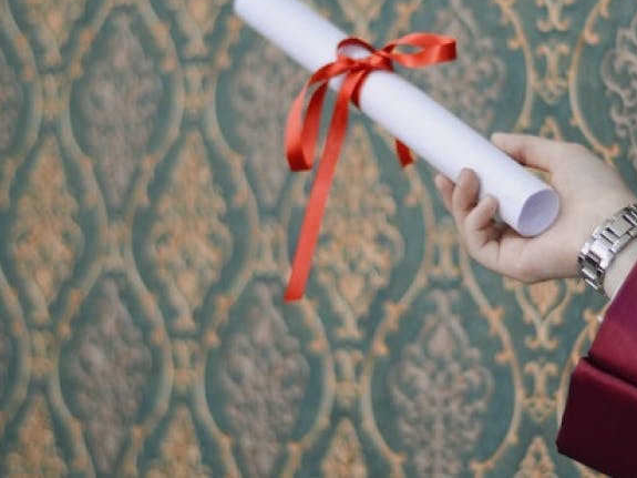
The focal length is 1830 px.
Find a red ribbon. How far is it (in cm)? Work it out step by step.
Pixel: (338, 126)
Edges: (285, 299), (411, 33)
Size in pixels = sqrt((411 - 285)**2 + (299 - 33)**2) = 294 px
Real size ~ 17.1 cm
Depth = focal length * real size / size in pixels = 1830 * 17.1 / 294 = 106.4 cm
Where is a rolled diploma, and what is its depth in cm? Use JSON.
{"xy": [402, 108], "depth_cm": 101.4}
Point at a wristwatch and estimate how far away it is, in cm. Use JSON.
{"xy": [616, 240], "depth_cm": 96.4}
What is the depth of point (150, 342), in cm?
137.6
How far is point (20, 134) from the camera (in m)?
1.399
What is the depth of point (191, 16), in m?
1.344
